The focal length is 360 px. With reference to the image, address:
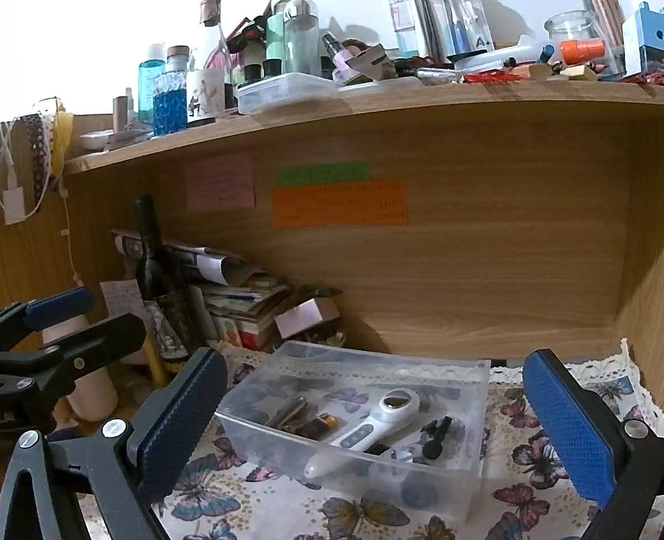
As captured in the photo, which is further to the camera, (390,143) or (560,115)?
(390,143)

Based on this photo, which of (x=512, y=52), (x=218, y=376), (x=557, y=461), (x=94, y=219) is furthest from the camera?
(x=94, y=219)

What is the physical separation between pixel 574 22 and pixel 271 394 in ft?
1.89

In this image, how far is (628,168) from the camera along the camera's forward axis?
13.12 inches

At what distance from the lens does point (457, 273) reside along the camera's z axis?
47.5 cm

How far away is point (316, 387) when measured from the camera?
475mm

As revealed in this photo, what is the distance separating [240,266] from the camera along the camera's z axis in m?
0.56

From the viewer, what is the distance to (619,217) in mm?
360

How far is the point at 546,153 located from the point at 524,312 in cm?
22.7

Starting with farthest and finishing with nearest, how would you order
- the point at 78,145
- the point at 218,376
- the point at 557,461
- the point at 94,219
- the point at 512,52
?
the point at 94,219, the point at 78,145, the point at 557,461, the point at 512,52, the point at 218,376

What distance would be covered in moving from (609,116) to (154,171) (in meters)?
0.72

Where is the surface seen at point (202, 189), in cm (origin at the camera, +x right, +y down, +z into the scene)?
(-22.7, -13.6, 58.1)

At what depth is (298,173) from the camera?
511 millimetres

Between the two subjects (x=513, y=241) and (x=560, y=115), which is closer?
(x=560, y=115)

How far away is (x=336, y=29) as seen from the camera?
43.5 centimetres

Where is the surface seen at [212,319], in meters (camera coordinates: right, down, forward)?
(-0.176, 0.072, 0.501)

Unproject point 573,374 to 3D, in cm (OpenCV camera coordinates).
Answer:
(31.0, 14.1, 37.2)

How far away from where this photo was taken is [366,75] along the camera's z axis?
231mm

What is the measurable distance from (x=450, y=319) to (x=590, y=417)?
0.45 meters

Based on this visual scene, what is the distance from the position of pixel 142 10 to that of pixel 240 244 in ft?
1.91

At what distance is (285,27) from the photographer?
0.35 metres

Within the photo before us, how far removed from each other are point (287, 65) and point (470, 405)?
1.506ft

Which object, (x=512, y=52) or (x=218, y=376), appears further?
(x=512, y=52)
